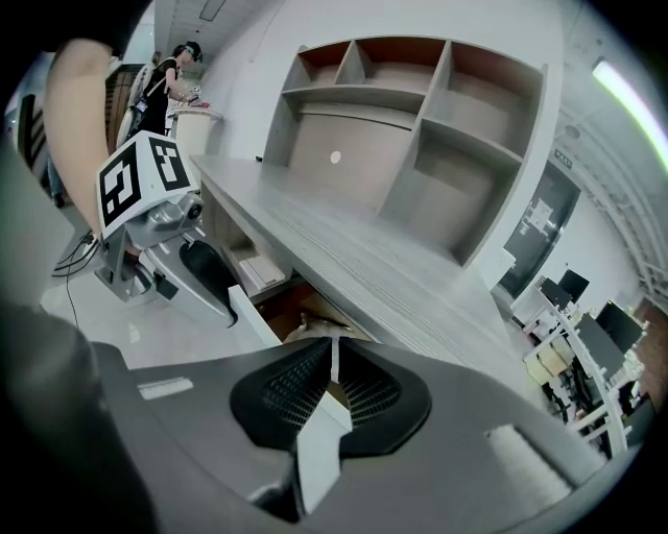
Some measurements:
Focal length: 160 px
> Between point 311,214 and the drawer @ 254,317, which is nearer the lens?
The drawer @ 254,317
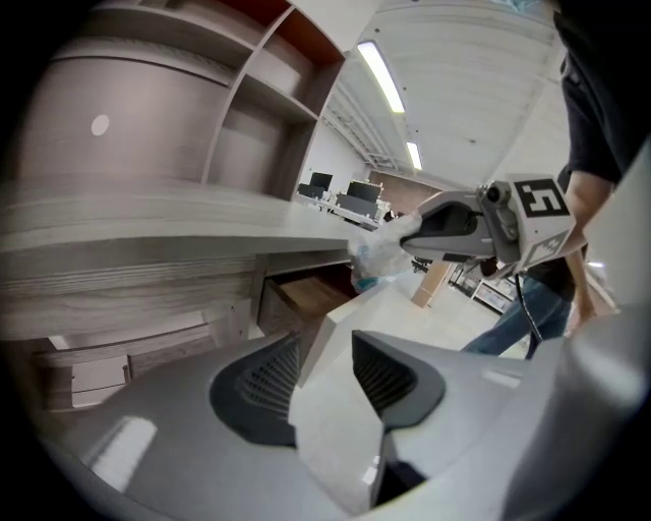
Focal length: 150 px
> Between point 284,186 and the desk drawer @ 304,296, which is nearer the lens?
The desk drawer @ 304,296
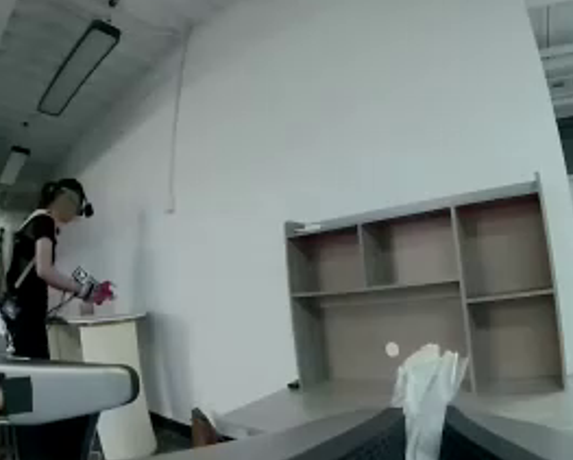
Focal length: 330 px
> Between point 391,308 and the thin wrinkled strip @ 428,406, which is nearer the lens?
The thin wrinkled strip @ 428,406
